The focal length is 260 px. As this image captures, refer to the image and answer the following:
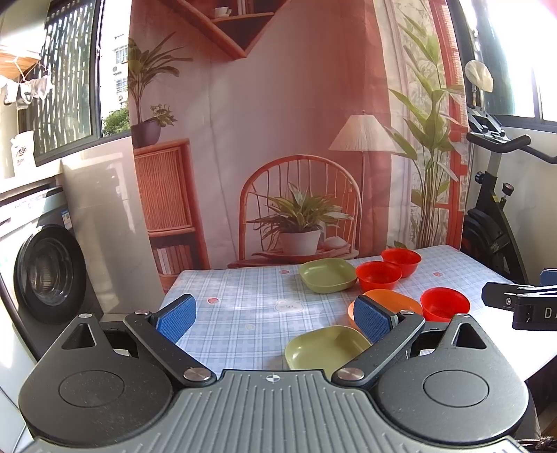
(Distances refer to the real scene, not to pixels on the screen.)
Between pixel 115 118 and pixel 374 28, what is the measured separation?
1413 millimetres

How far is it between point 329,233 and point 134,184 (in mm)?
975

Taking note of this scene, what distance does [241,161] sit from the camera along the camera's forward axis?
760 millimetres

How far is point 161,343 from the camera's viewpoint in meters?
0.07

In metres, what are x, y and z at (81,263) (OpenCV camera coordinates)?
(-1.094, 0.167, 1.171)

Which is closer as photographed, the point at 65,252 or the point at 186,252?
the point at 186,252

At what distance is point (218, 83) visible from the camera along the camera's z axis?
2.205 ft

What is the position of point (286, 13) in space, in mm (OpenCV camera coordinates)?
(43, -693, 588)

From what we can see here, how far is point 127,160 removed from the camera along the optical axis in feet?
3.66

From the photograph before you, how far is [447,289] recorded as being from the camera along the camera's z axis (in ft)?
1.52

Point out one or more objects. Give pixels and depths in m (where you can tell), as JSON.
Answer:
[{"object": "orange plate", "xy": [400, 301], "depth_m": 0.497}, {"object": "washing machine", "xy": [49, 275]}, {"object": "checked table", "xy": [244, 296], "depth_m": 0.624}, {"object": "printed backdrop", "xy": [296, 156], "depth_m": 0.759}]

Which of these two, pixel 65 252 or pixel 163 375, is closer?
pixel 163 375

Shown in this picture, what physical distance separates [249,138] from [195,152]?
17.0 centimetres

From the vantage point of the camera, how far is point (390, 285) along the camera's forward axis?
0.54 m

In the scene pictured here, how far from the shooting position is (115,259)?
51.45 inches

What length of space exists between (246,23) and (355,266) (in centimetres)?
82.3

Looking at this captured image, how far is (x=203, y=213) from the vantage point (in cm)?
81.1

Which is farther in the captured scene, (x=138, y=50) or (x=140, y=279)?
(x=140, y=279)
